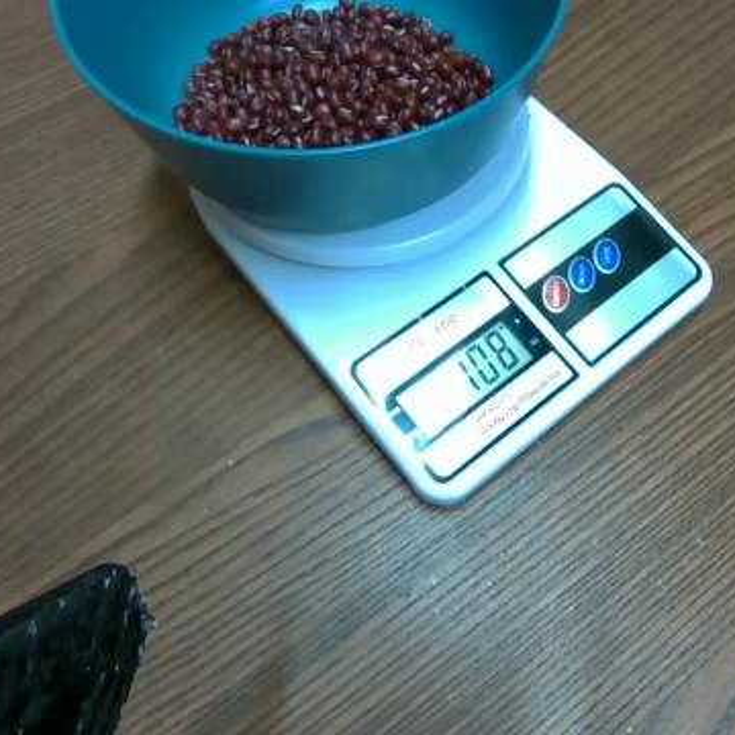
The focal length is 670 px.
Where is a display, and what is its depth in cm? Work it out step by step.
Position in the image: (495, 356)
Endpoints: (412, 418), (517, 337)
Size in the image = √((517 − 412)² + (418 − 337)²) = 133 px
True size ≈ 5.1 cm
Distance = focal length × true size ÷ size in the image = 670 × 5.1 ÷ 133 = 25.7 cm
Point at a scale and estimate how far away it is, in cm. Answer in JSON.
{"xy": [468, 313], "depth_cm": 25.4}
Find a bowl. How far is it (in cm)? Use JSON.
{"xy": [313, 190], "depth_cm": 20.0}
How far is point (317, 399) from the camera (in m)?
0.260
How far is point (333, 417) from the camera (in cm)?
25.7
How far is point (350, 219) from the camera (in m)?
0.225
